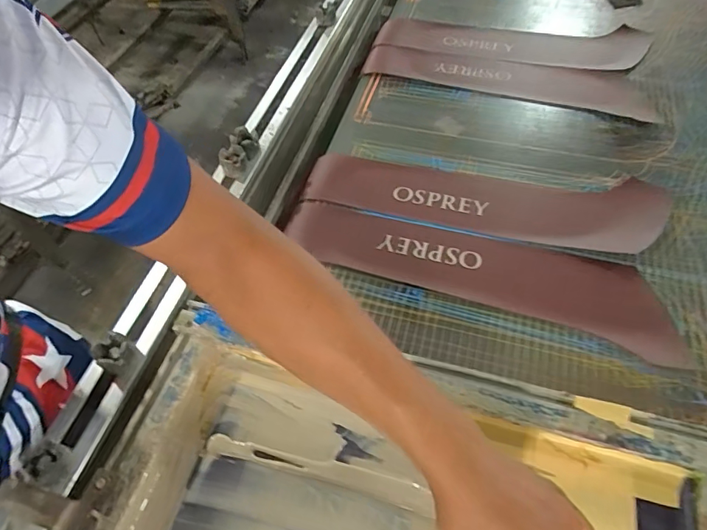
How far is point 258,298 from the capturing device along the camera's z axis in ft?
0.981

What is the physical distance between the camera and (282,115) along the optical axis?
671 mm

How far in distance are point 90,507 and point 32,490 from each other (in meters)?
0.051

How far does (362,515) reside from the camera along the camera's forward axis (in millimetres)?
398

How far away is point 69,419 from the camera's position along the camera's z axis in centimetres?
43.0

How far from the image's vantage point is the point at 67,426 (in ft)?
1.396

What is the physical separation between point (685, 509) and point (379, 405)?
1.046 feet

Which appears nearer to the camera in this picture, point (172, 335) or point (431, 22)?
point (172, 335)

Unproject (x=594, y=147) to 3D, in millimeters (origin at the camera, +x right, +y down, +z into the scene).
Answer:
(360, -176, 677)

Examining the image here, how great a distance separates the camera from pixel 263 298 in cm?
29.9

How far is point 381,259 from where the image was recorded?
1.832 ft

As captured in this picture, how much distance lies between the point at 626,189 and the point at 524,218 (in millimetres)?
171

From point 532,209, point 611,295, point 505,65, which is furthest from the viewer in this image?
point 505,65

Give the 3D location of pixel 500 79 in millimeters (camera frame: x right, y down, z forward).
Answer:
(255, -321, 785)

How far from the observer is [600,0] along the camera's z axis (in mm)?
988

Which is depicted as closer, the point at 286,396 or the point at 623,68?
the point at 286,396

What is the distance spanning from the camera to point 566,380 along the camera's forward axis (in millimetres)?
476

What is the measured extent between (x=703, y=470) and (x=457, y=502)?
0.884ft

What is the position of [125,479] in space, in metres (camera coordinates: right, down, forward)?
(-0.200, 0.189, 0.397)

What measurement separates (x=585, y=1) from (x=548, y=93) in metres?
0.402

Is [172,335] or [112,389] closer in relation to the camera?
[112,389]

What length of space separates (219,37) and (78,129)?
2.156m

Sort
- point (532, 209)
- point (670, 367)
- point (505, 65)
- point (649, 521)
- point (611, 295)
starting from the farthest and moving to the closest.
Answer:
point (505, 65), point (532, 209), point (611, 295), point (670, 367), point (649, 521)
